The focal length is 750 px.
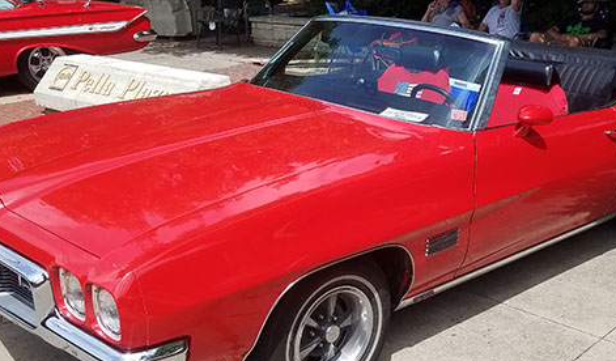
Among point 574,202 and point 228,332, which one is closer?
point 228,332

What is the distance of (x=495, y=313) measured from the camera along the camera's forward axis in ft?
13.6

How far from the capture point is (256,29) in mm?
13688

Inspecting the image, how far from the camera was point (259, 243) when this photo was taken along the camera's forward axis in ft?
9.26

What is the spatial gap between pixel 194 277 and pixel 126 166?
0.86 metres

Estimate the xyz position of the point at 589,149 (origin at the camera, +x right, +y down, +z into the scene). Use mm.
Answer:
(1587, -174, 4158)

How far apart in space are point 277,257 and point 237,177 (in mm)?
451

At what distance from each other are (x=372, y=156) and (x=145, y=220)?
1.08 m

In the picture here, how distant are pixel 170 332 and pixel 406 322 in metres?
1.78

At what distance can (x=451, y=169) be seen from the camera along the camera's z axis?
3486 mm

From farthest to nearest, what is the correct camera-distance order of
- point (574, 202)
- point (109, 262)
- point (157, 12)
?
point (157, 12), point (574, 202), point (109, 262)

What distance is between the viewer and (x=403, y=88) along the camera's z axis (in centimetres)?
398

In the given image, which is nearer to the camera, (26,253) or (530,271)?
(26,253)

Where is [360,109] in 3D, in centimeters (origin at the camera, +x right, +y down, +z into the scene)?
(28, -38, 396)

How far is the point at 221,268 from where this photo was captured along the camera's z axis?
2720 millimetres

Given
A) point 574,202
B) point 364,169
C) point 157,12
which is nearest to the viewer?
point 364,169

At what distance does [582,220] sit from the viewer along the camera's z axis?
14.4ft

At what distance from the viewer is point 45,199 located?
10.1 ft

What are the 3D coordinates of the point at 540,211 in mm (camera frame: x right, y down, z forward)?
(1254, 166, 3972)

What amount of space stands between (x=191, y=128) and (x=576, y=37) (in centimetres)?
648

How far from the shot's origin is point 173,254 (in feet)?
8.63

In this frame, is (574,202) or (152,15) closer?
(574,202)

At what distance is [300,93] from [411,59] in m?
0.67
